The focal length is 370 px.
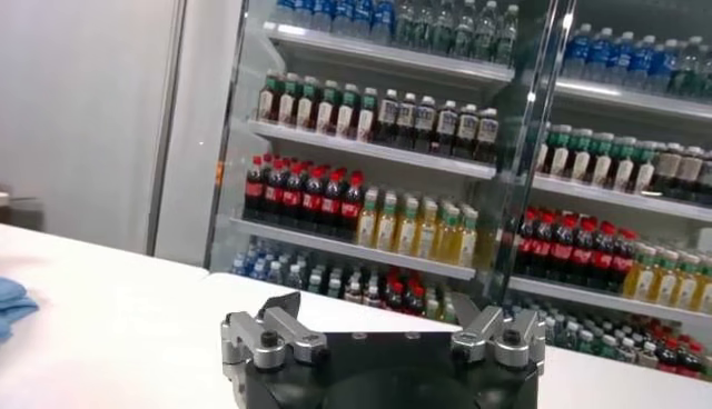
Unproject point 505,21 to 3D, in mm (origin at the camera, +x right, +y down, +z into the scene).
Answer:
(523, -661, 1276)

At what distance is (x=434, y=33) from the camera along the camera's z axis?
1.29 m

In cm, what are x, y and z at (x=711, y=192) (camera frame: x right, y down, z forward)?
(122.4, -6.1, 125.5)

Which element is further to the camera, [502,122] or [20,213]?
[20,213]

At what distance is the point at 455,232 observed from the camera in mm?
1301

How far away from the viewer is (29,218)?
206.3 centimetres

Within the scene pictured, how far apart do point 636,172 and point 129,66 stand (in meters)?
2.36

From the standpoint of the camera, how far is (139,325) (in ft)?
1.36

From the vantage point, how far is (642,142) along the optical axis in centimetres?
126.9

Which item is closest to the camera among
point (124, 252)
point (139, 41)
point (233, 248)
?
point (124, 252)

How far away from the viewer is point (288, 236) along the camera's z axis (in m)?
1.30

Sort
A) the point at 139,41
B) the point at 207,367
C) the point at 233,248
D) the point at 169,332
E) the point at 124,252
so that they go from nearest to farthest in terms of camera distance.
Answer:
the point at 207,367 < the point at 169,332 < the point at 124,252 < the point at 233,248 < the point at 139,41

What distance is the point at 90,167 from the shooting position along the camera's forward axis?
6.577 ft

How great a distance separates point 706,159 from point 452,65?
3.045ft

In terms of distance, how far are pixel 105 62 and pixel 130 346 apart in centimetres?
212.4

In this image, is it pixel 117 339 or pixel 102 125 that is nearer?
pixel 117 339

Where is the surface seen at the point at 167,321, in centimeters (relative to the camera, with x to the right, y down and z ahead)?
(-22.4, 13.2, 43.2)

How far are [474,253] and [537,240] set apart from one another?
0.22m

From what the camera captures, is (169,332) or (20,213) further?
(20,213)

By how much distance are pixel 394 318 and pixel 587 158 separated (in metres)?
1.08

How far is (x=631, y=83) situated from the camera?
1279 millimetres

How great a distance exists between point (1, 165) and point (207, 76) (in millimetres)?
1294

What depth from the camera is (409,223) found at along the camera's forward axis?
1.30 metres
